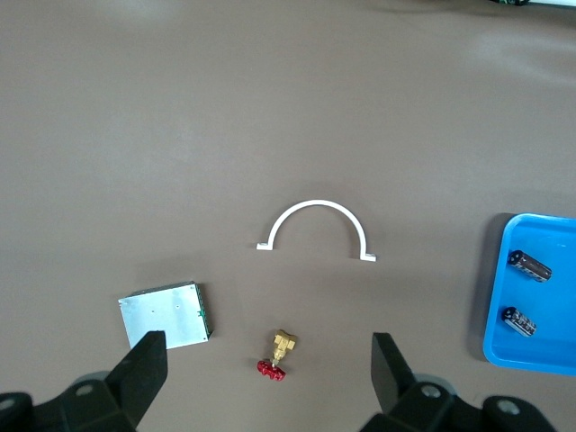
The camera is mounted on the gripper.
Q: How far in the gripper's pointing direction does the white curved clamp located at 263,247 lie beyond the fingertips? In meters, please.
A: around 0.412 meters
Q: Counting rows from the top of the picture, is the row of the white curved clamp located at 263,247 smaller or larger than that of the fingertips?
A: smaller
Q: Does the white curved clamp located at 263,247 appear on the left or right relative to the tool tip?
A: left
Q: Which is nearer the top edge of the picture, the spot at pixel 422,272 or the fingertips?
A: the spot at pixel 422,272
